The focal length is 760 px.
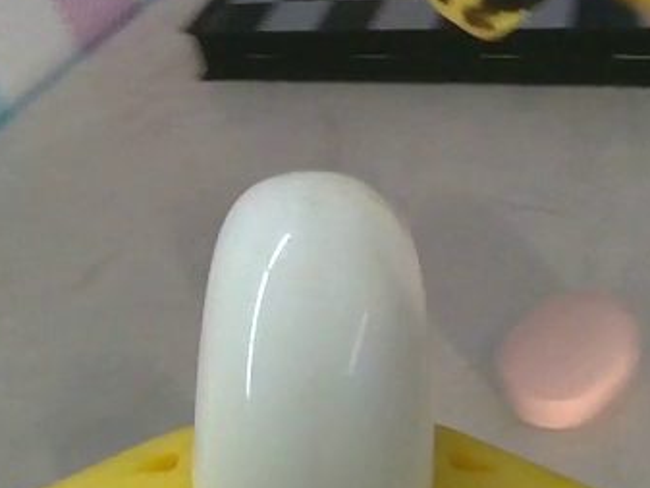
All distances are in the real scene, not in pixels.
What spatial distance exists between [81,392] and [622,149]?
30.6cm

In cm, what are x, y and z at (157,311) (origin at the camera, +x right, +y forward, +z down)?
(-8.6, 39.1, 3.4)

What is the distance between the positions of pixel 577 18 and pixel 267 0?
217 mm

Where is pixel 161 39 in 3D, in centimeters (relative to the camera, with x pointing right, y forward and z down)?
(-13.6, 61.5, -17.0)

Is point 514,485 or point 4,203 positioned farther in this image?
point 4,203

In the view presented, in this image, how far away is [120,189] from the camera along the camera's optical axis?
1.548 feet

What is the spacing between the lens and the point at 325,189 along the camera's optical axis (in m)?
0.065

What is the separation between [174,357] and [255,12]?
0.270 m

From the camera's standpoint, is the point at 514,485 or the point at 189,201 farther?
the point at 189,201

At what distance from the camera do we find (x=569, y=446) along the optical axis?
297mm

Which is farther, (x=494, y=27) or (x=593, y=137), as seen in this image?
(x=593, y=137)

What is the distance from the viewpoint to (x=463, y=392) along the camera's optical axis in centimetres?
32.3

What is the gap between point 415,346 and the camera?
0.061 meters

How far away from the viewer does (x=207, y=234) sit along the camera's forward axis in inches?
16.78

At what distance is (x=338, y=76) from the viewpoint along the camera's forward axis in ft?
1.665

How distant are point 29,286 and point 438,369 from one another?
235 millimetres

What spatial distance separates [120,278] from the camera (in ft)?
1.355
